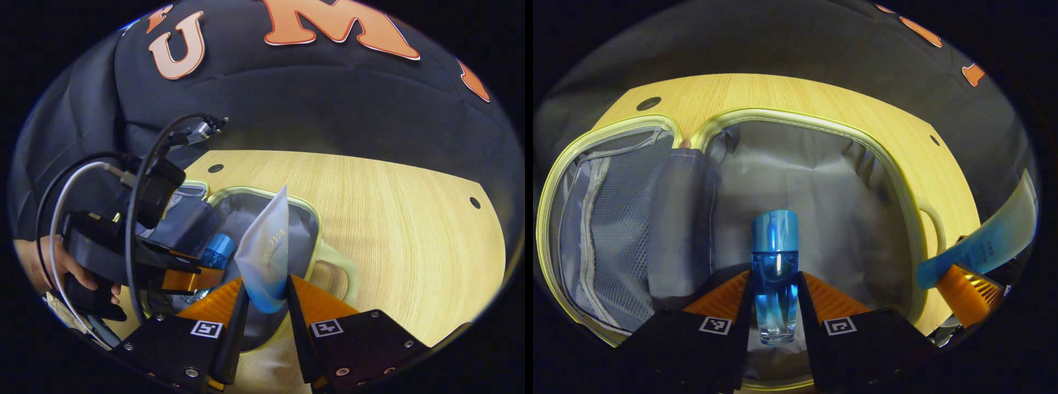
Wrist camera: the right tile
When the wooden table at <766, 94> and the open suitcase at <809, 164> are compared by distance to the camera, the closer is the open suitcase.
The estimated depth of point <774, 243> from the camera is 126 millimeters.
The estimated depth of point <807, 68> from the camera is 343 millimeters.
